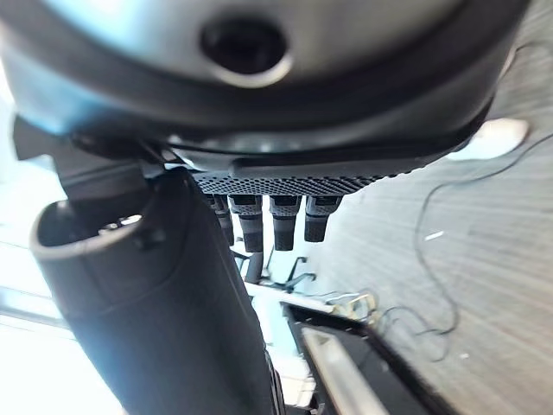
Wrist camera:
Which one is closer up, the surface at (x=450, y=304) or the surface at (x=98, y=290)?
surface at (x=98, y=290)
Is the surface at (x=445, y=311) further back in the scene than the surface at (x=373, y=147)? Reply YES or NO.
YES
Estimate the true distance between the surface at (x=450, y=304) and the surface at (x=106, y=337). Use centimetres. Number only.
86.7
Depth estimate for the surface at (x=225, y=260), please. Use centimetres. Number only.
6.6
Say the depth of the surface at (x=311, y=166). Use centimetres. Number only.
6.3
Compute the depth of the surface at (x=106, y=337) in camera coordinates. Use centimetres. Number only.
5.3
